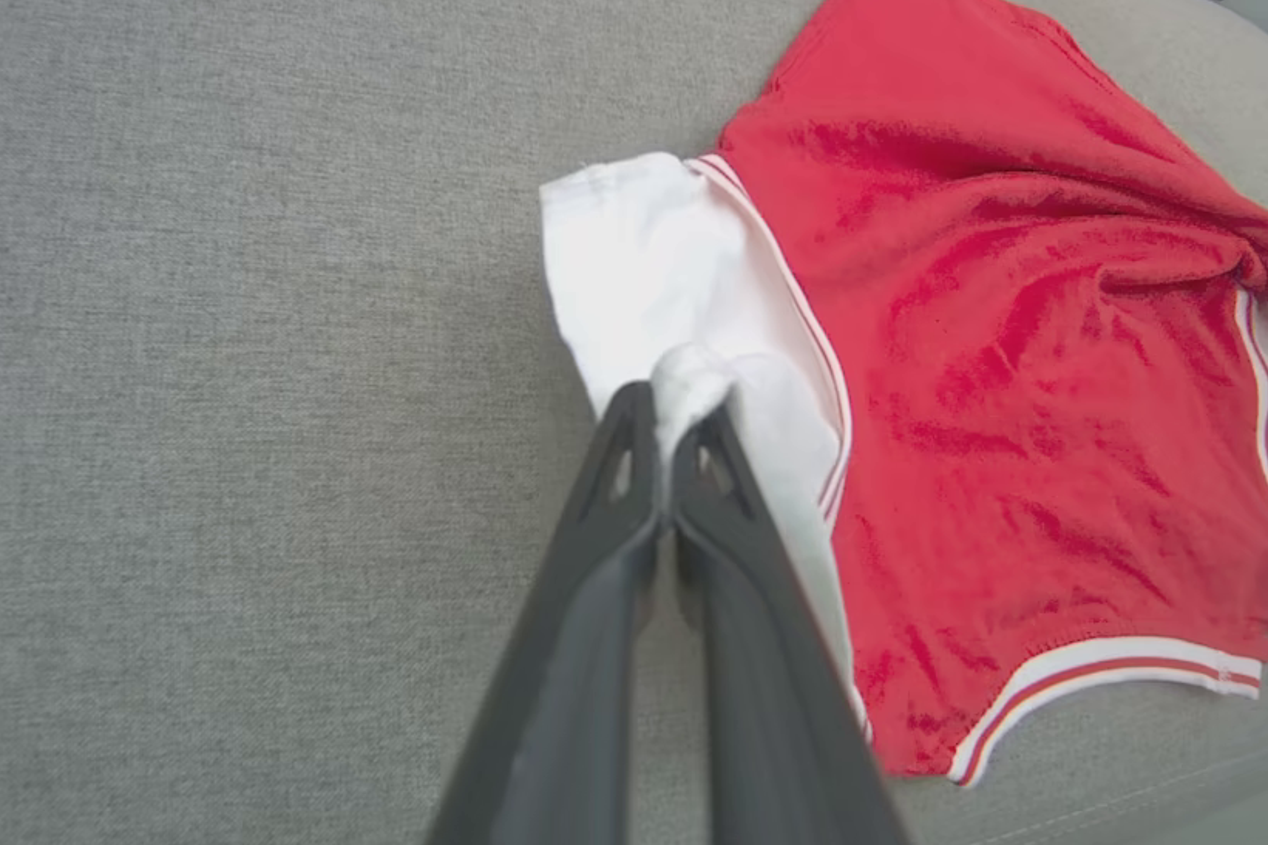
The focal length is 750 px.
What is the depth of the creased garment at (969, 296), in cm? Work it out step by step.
Actual span ≈ 30.2 cm
Edges: (779, 64), (1267, 660)
Span in the image = √((1267 - 779)² + (660 - 64)²) = 770 px
Depth = focal length × actual span / span in the image = 750 × 30.2 / 770 = 29.4 cm
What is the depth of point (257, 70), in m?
0.226
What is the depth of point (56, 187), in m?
0.193
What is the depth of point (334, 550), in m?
0.187
